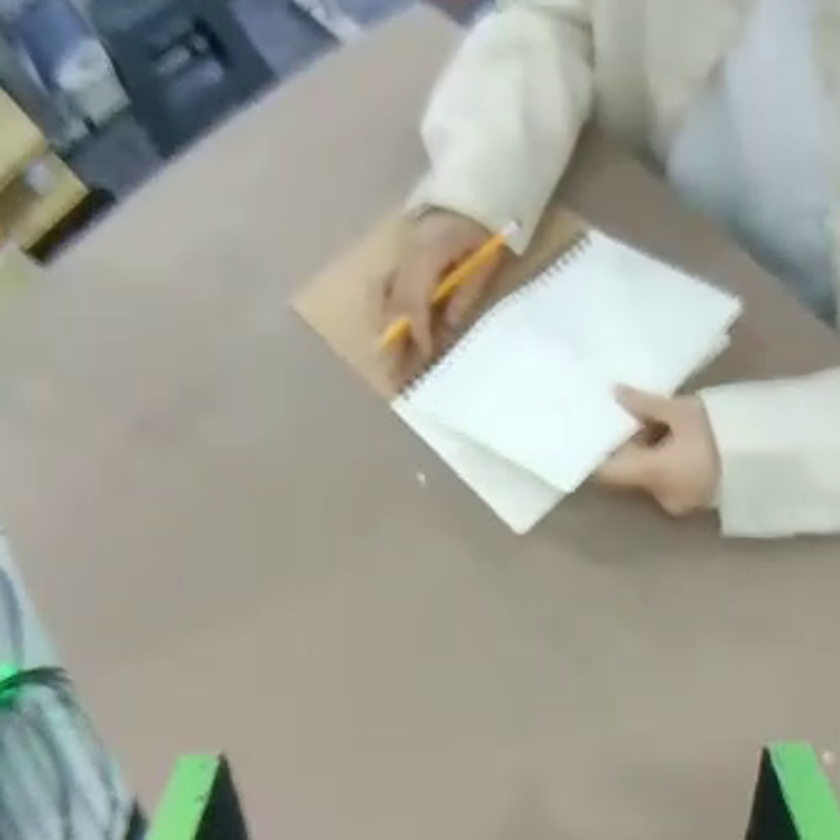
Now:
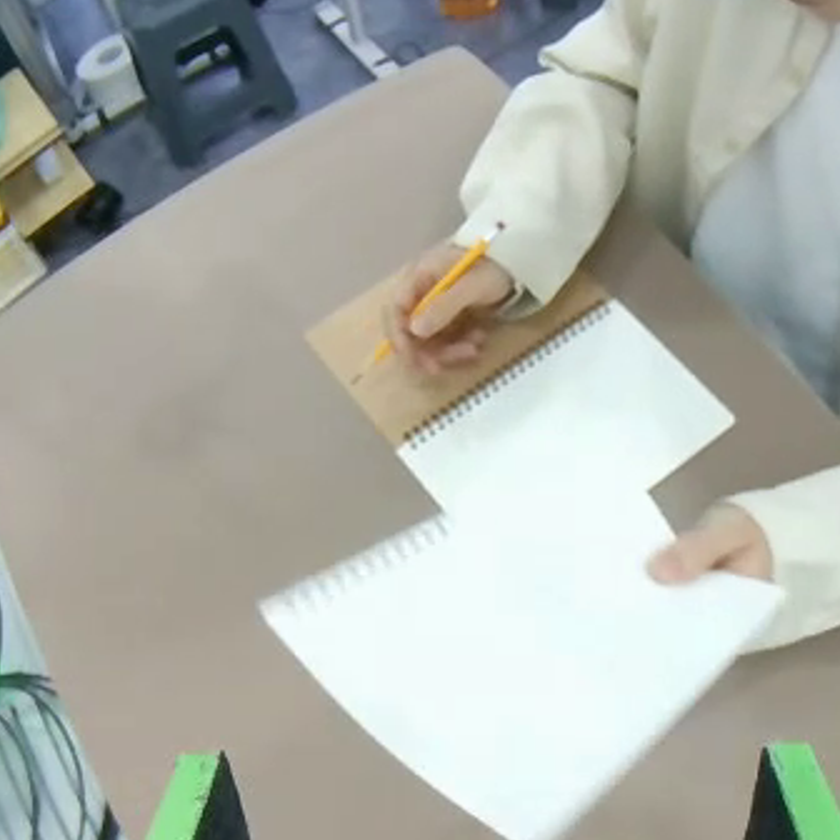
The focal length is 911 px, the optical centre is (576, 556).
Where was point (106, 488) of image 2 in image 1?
[106, 474]
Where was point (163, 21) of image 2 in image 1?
[136, 20]
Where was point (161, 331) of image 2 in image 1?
[148, 314]
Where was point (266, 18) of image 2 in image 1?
[238, 5]
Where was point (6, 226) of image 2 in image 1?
[4, 241]
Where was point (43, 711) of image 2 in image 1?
[66, 704]
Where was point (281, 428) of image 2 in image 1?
[272, 396]
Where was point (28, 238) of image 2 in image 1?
[28, 251]
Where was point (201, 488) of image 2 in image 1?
[198, 464]
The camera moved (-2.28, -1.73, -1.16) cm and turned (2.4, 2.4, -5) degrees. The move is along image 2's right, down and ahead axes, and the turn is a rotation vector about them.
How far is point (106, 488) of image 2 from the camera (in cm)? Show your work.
Match in image 1: (106, 474)
Lens distortion: too large to triangulate
Depth by eye ≈ 65.1 cm
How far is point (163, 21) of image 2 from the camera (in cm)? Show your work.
Match in image 1: (136, 20)
Lens distortion: too large to triangulate
Depth by eye ≈ 157.8 cm
